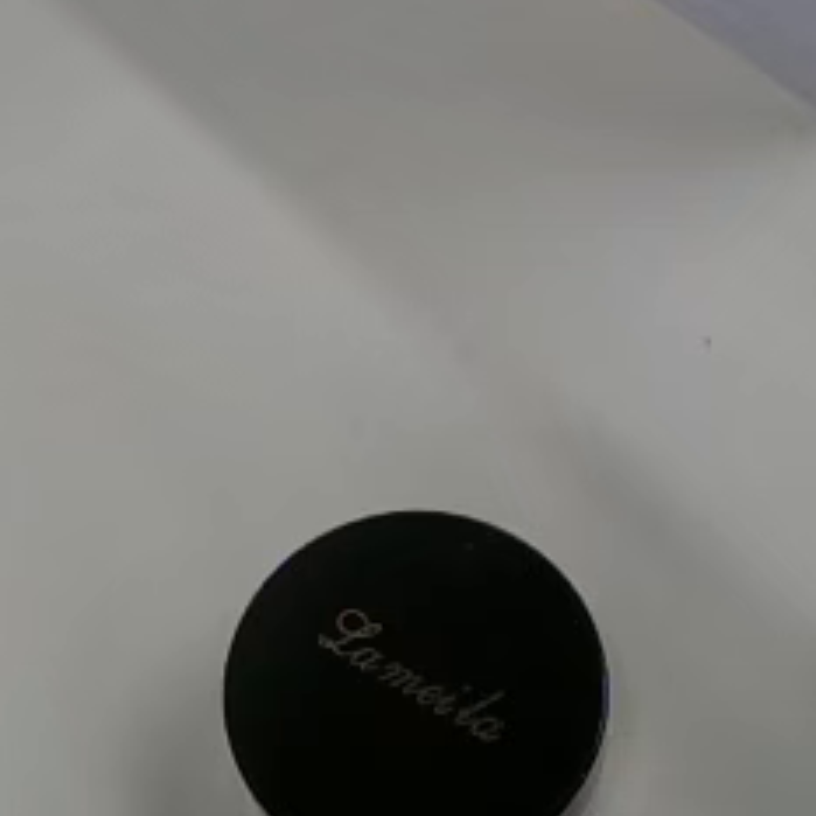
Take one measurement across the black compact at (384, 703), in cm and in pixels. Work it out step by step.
Real span ≈ 5.2 cm
Edges: (225, 703), (607, 703)
Span in the image = 607 − 225 = 382 px
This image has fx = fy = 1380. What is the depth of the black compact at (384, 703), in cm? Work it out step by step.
Depth = focal length × real span ÷ span in the image = 1380 × 5.2 ÷ 382 = 18.8 cm
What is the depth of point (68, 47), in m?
0.314
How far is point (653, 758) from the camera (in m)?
0.196
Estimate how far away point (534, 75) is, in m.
0.283
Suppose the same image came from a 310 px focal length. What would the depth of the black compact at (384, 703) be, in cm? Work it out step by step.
Depth = focal length × real span ÷ span in the image = 310 × 5.2 ÷ 382 = 4.2 cm
